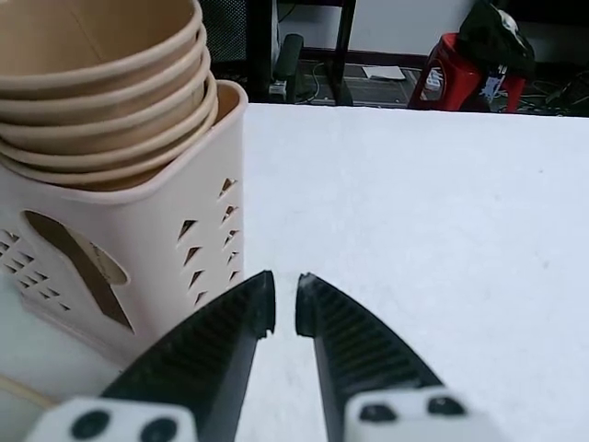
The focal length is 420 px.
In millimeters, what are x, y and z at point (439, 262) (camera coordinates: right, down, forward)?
(112, 36, 313)

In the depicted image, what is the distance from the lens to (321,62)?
5.834ft

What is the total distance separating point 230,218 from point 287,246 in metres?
0.132

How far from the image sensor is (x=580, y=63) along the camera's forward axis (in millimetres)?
1691

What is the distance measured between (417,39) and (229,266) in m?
1.806

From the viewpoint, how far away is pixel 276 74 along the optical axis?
2.192 ft

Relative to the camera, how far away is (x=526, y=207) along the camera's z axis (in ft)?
1.176

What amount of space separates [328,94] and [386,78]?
13.42 inches

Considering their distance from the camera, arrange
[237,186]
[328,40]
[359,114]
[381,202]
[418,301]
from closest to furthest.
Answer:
1. [237,186]
2. [418,301]
3. [381,202]
4. [359,114]
5. [328,40]

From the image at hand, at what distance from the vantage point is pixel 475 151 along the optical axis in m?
0.408

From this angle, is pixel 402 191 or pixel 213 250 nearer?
pixel 213 250

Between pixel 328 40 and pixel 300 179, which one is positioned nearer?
pixel 300 179

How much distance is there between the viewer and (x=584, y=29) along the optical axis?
1.590 metres

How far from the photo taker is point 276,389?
0.797 ft

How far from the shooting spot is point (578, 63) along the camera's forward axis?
169.2cm

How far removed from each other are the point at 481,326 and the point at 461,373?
0.130 ft

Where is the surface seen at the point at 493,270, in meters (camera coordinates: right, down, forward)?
(0.151, 0.041, 0.311)

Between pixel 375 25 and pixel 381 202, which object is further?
pixel 375 25

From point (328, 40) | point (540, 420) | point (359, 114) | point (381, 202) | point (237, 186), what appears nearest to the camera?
point (237, 186)

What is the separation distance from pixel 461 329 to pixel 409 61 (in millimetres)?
1762

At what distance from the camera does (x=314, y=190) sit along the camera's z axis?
359mm

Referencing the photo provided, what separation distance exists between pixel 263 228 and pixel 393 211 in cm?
10.9

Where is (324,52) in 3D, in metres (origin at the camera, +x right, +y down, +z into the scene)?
(0.145, -0.679, 1.745)
